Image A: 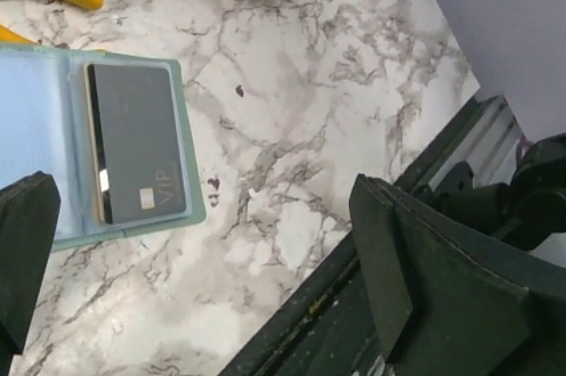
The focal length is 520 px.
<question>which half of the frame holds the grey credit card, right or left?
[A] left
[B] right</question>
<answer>A</answer>
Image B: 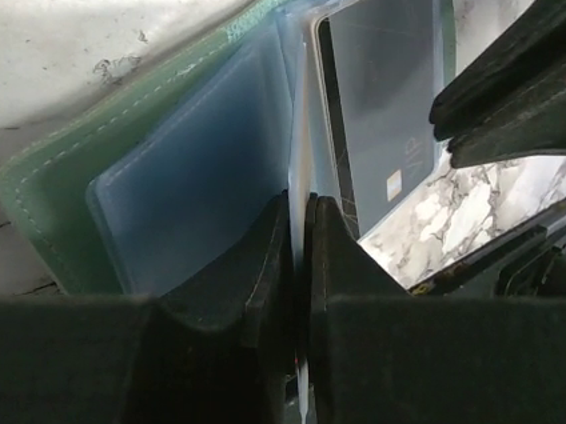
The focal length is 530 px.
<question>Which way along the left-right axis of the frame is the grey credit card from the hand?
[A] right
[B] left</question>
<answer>A</answer>
